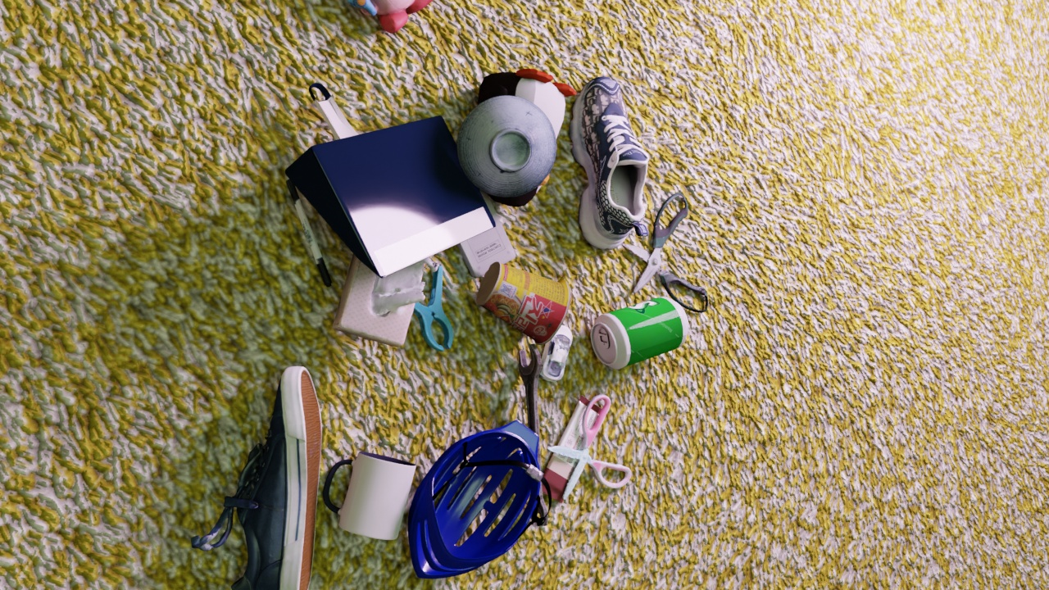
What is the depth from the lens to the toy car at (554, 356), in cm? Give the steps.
Edges: (563, 324), (549, 381)
Physical size parallel to the image plane ~ 8.9 cm
Size in pixels = sqrt((563 - 549)**2 + (381 - 324)**2) = 59 px
Focal length ~ 750 px
Distance from the camera = focal length * physical size / size in pixels = 750 * 8.9 / 59 = 113.1 cm
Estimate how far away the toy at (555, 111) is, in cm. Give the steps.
Edges: (548, 73), (493, 199)
Physical size parallel to the image plane ~ 20.0 cm
Size in pixels = sqrt((548 - 493)**2 + (199 - 73)**2) = 137 px
Distance from the camera = focal length * physical size / size in pixels = 750 * 20.0 / 137 = 109.5 cm
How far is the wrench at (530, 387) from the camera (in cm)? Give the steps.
Edges: (528, 344), (544, 524)
Physical size parallel to the image plane ~ 26.6 cm
Size in pixels = sqrt((544 - 528)**2 + (524 - 344)**2) = 181 px
Distance from the camera = focal length * physical size / size in pixels = 750 * 26.6 / 181 = 110.2 cm
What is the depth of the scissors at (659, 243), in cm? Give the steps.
Edges: (674, 193), (698, 312)
Physical size parallel to the image plane ~ 20.4 cm
Size in pixels = sqrt((698 - 674)**2 + (312 - 193)**2) = 121 px
Distance from the camera = focal length * physical size / size in pixels = 750 * 20.4 / 121 = 126.4 cm
